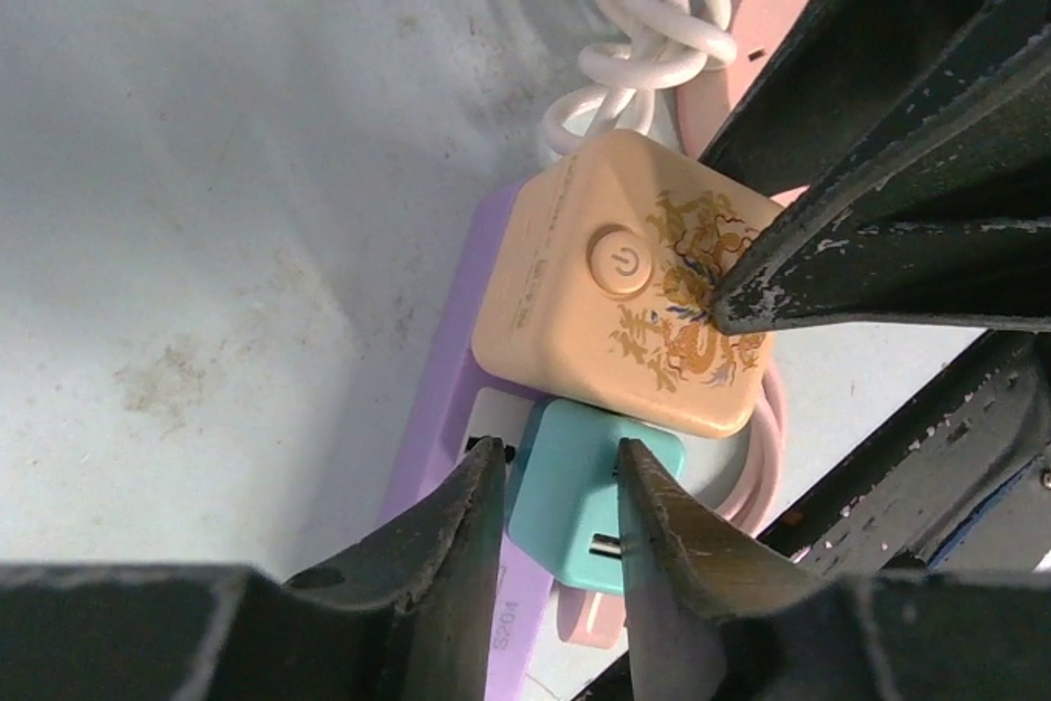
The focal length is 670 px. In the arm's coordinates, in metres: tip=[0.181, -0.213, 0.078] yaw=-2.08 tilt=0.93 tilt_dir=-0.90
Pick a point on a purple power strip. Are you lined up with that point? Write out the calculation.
Purple power strip: pixel (453, 379)
Spot straight below the gripper: (534, 445)
Offset right in the image ≈ -0.011 m
Offset up in the image ≈ 0.015 m
Image right, in the arm's axes = (cos(yaw), sin(yaw)) = (cos(-2.08), sin(-2.08)) = (-0.487, -0.873)
Image up, in the arm's axes = (-sin(yaw), cos(yaw)) = (0.873, -0.487)
Move = offset right × image right + offset up × image up = -0.011 × (-0.487, -0.873) + 0.015 × (0.873, -0.487) = (0.018, 0.002) m
Target = tip + move = (0.181, -0.213) + (0.018, 0.002) = (0.199, -0.211) m
Length of the move = √(0.018² + 0.002²) = 0.018 m
Lined up (within 0.02 m)? 0.018 < 0.02, so yes
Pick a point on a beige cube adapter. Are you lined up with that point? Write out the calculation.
Beige cube adapter: pixel (631, 228)
Spot straight below the gripper: (534, 445)
Offset right in the image ≈ 0.009 m
Offset up in the image ≈ 0.047 m
Image right, in the arm's axes = (cos(yaw), sin(yaw)) = (cos(-2.08), sin(-2.08)) = (-0.487, -0.873)
Image up, in the arm's axes = (-sin(yaw), cos(yaw)) = (0.873, -0.487)
Move = offset right × image right + offset up × image up = 0.009 × (-0.487, -0.873) + 0.047 × (0.873, -0.487) = (0.037, -0.031) m
Target = tip + move = (0.181, -0.213) + (0.037, -0.031) = (0.218, -0.244) m
Length of the move = √(0.037² + (-0.031)²) = 0.048 m
Lined up (within 0.02 m)? 0.048 ≥ 0.02, so no
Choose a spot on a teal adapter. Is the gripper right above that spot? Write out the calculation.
Teal adapter: pixel (563, 511)
Spot straight below the gripper: (534, 445)
Offset right in the image ≈ 0.002 m
Offset up in the image ≈ -0.015 m
Image right, in the arm's axes = (cos(yaw), sin(yaw)) = (cos(-2.08), sin(-2.08)) = (-0.487, -0.873)
Image up, in the arm's axes = (-sin(yaw), cos(yaw)) = (0.873, -0.487)
Move = offset right × image right + offset up × image up = 0.002 × (-0.487, -0.873) + (-0.015) × (0.873, -0.487) = (-0.014, 0.006) m
Target = tip + move = (0.181, -0.213) + (-0.014, 0.006) = (0.167, -0.207) m
Length of the move = √((-0.014)² + 0.006²) = 0.015 m
Lined up (within 0.02 m)? 0.015 < 0.02, so yes
